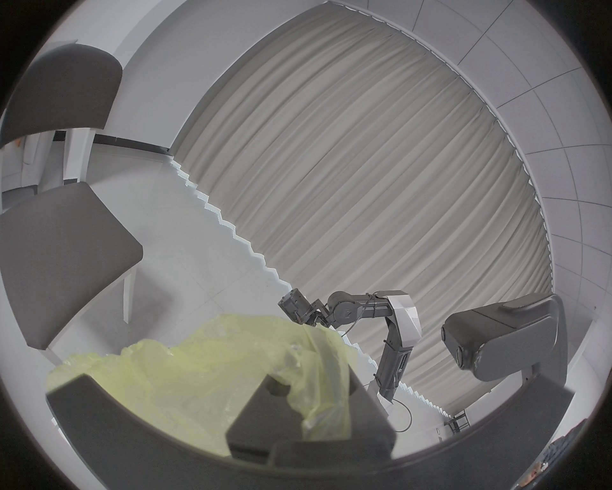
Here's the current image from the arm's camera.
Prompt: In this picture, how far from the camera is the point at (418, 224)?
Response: 121.1 centimetres

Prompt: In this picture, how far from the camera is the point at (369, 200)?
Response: 126.2 centimetres

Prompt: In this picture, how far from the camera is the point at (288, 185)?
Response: 136.2 centimetres

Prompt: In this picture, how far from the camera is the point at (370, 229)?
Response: 129.7 centimetres

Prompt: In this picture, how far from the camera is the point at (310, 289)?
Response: 151.1 centimetres

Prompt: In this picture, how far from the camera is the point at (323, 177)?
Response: 128.4 centimetres

